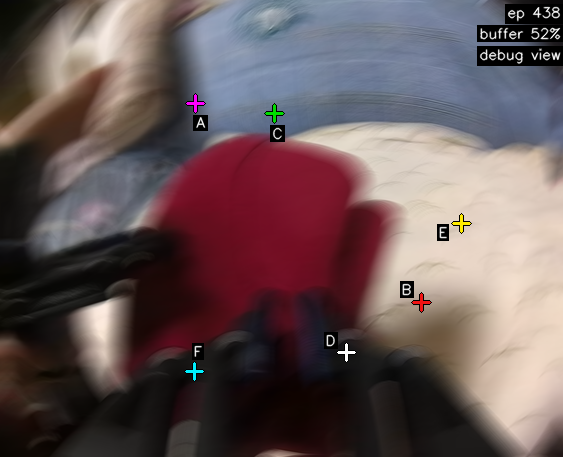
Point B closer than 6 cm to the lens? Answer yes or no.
no
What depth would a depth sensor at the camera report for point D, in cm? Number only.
6.8
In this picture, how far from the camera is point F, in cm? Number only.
6.2
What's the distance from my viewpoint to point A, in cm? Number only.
42.9
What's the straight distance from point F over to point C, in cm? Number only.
44.4
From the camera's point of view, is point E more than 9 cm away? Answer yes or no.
yes
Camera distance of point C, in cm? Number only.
38.7
